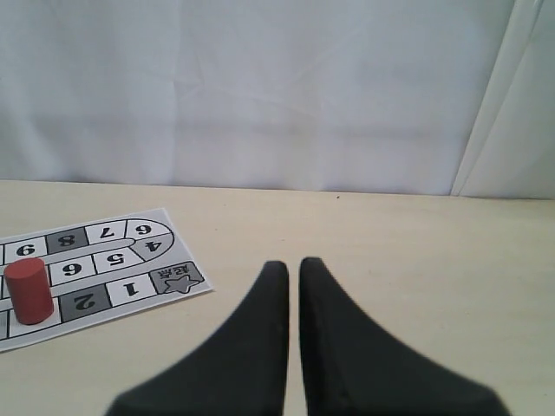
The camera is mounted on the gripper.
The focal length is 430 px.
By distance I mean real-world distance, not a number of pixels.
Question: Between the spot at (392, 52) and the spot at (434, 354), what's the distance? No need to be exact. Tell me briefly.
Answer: Close to 43cm.

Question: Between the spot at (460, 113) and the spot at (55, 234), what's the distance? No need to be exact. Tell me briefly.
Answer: Close to 62cm.

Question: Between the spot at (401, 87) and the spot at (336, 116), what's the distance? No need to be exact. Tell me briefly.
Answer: Close to 11cm.

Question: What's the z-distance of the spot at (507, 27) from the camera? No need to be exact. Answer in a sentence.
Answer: Its depth is about 62cm.

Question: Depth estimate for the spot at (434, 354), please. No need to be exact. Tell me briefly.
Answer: Around 40cm.

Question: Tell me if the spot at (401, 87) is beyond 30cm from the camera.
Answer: Yep

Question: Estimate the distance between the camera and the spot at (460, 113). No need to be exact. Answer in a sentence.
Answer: I'd estimate 68cm.

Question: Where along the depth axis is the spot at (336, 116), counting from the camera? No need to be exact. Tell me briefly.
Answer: Roughly 68cm from the viewpoint.

